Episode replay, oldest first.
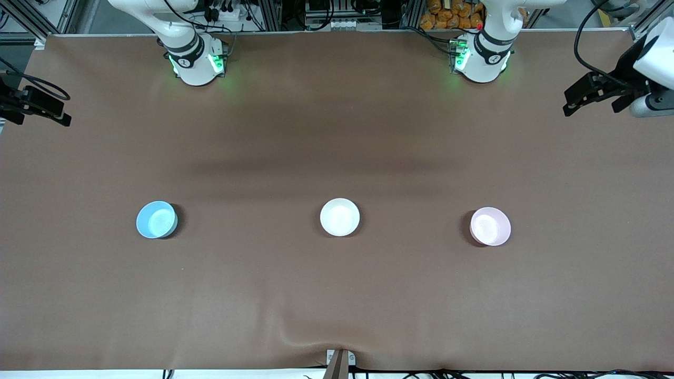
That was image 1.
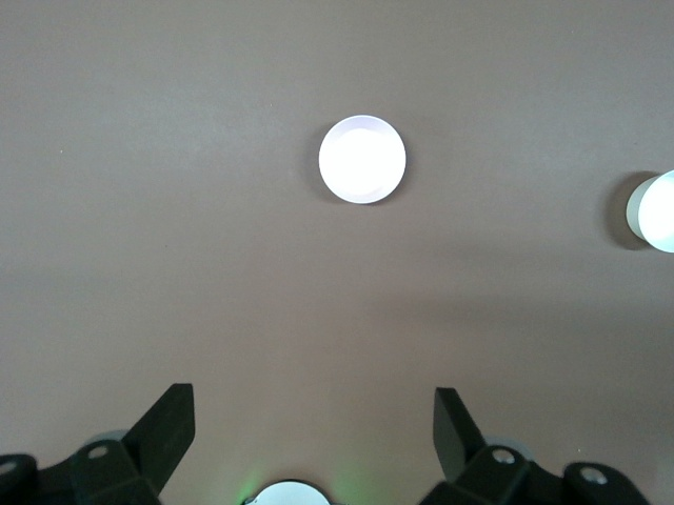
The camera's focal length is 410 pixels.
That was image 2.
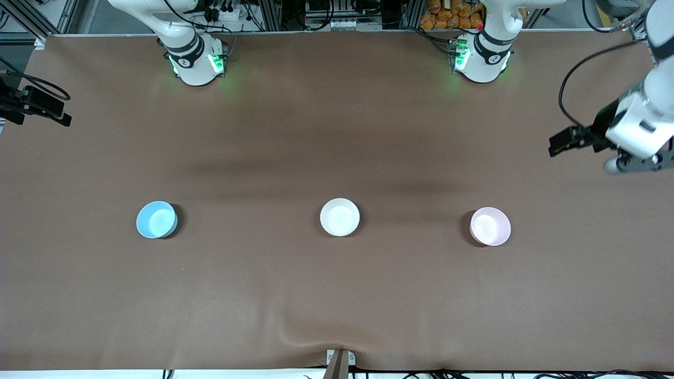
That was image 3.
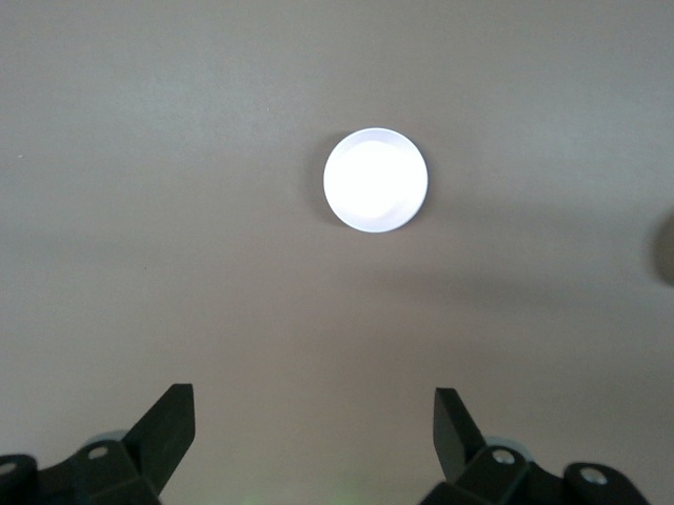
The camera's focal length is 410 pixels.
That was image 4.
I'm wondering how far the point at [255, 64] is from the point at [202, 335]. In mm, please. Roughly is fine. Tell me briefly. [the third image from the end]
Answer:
Around 424 mm.
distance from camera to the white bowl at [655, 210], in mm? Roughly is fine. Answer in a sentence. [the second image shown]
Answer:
It's about 579 mm away.
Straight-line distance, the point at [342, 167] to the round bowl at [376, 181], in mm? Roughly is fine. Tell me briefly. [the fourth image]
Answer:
Roughly 48 mm in a straight line.
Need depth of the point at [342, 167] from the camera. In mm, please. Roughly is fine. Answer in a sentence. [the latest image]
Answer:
The camera is 495 mm from the point at [342, 167].
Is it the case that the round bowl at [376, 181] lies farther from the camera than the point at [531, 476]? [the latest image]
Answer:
yes
